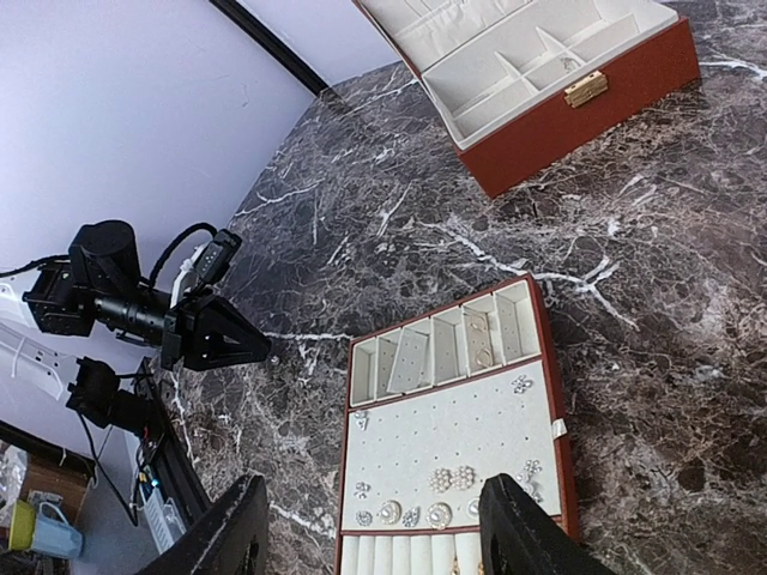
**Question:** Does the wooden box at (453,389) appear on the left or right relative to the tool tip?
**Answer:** right

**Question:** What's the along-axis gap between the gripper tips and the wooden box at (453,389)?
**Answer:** 134 mm

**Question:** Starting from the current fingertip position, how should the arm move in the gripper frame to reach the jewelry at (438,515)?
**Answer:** right by 37 mm, then down by 117 mm, then forward by 69 mm

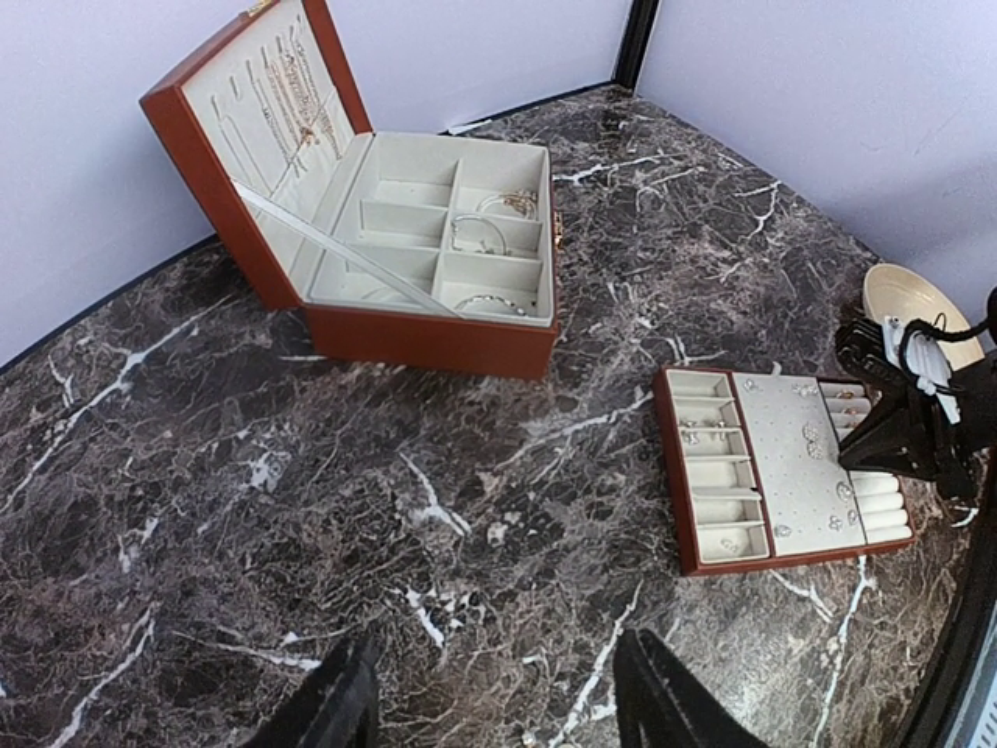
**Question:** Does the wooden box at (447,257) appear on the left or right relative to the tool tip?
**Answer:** left

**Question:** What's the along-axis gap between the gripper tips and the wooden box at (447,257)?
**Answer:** 354 mm

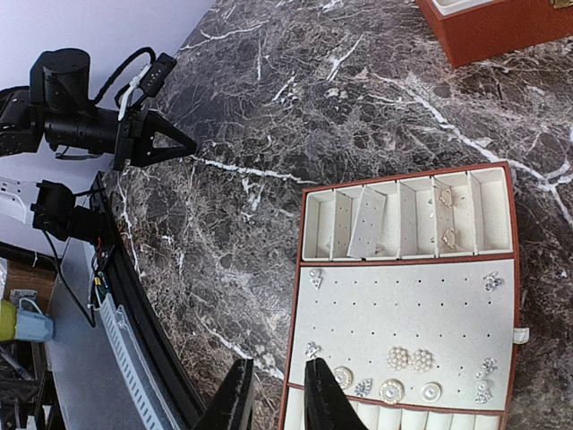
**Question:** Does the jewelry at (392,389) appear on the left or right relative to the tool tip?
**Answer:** right

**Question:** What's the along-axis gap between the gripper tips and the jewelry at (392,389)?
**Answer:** 33 mm

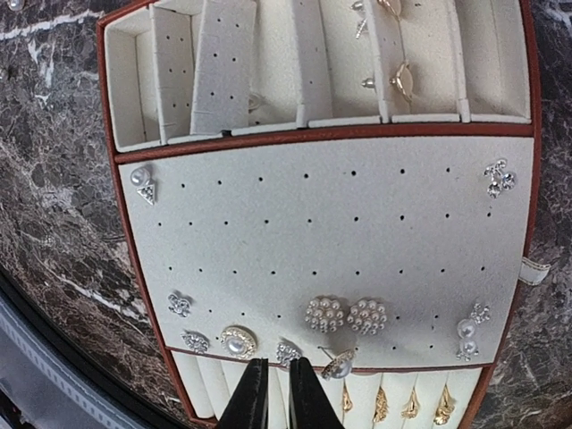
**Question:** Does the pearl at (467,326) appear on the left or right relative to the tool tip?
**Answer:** right

